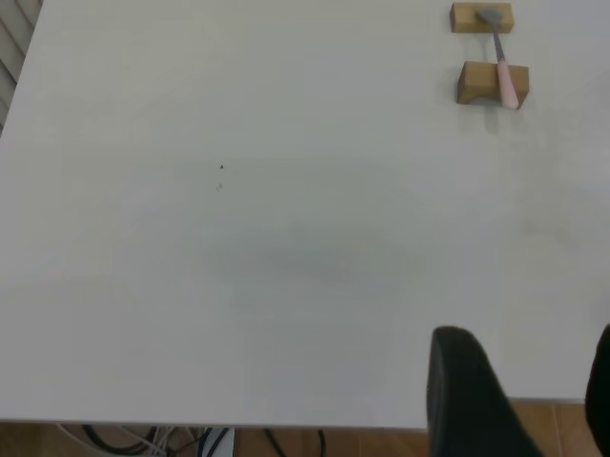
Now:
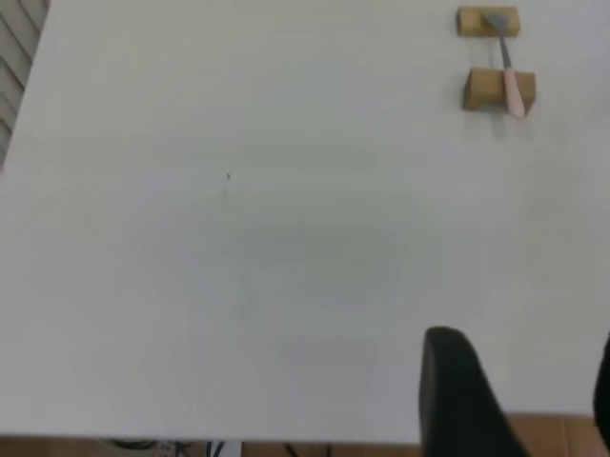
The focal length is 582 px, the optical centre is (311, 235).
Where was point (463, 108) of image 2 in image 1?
[457, 101]
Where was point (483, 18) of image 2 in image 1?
[477, 14]
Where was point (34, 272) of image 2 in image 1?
[29, 262]
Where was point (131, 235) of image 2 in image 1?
[127, 225]
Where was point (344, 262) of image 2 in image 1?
[341, 251]
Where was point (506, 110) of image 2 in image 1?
[500, 103]
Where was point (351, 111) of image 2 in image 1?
[346, 104]
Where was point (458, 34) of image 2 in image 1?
[452, 30]
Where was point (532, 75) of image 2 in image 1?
[525, 69]
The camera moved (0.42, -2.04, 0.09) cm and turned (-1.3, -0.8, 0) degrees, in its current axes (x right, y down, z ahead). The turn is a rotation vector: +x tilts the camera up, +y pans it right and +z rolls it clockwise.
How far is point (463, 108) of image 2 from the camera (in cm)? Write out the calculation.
Same point in image 1: (457, 101)
Lens distortion: small
Corrected for the turn = (457, 101) rotated by (1.3, 0.8, 0) degrees = (467, 87)
Disparity in y = 87 - 108 = -21 px
Pixels from centre = 87 - 235 = -148 px
Depth = (focal length · move down - pixels from centre · move ahead) / disparity = (582 · (-2.04) - (-148) · 0.09) / (-21) = (-1187.28 - (-13.32)) / (-21) = -1173.96 / (-21) = 55.9 cm
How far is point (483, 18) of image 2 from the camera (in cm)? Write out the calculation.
Same point in image 1: (477, 14)
Lens distortion: small
Corrected for the turn = (477, 14) rotated by (1.3, 0.8, 0) degrees = (487, -2)
Disparity in y = -2 - 18 = -20 px
Pixels from centre = -2 - 235 = -237 px
Depth = (focal length · move down - pixels from centre · move ahead) / disparity = (582 · (-2.04) - (-237) · 0.09) / (-20) = (-1187.28 - (-21.33)) / (-20) = -1165.95 / (-20) = 58.3 cm
